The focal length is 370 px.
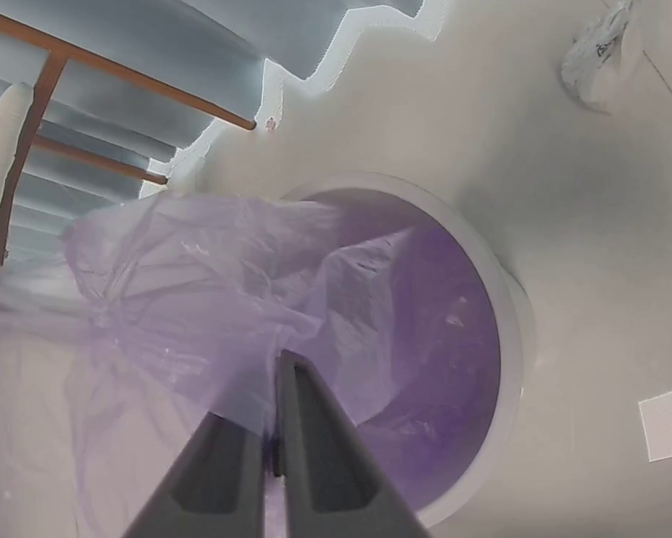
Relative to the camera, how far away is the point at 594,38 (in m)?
0.283

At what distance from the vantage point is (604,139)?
339mm

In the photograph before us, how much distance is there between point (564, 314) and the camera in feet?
1.191

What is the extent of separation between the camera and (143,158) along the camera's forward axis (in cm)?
79.8

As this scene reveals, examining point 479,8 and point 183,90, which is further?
point 183,90

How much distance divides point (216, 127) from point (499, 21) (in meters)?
0.605

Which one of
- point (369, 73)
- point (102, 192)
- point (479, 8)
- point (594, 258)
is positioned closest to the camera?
point (594, 258)

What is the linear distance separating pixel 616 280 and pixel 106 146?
92.2 cm

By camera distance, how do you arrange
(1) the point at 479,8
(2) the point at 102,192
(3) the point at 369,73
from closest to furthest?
(1) the point at 479,8 → (3) the point at 369,73 → (2) the point at 102,192

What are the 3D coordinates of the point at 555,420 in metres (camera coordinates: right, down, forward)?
(0.221, 0.160, 0.356)

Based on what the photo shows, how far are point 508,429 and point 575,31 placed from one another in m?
0.435

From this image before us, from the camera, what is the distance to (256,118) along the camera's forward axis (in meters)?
0.685

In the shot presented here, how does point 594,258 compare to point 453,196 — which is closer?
point 594,258

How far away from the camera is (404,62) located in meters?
0.493

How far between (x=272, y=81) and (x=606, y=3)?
1.895 ft

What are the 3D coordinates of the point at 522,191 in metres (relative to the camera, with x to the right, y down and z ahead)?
(0.209, -0.077, 0.394)

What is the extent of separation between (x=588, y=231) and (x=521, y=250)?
2.85 inches

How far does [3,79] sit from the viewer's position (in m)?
0.450

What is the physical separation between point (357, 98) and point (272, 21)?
178 mm

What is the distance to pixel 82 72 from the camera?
19.78 inches

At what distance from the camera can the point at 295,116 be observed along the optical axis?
0.619 m

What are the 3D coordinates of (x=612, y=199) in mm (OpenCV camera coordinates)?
(283, -55, 336)

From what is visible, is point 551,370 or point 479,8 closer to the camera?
point 551,370
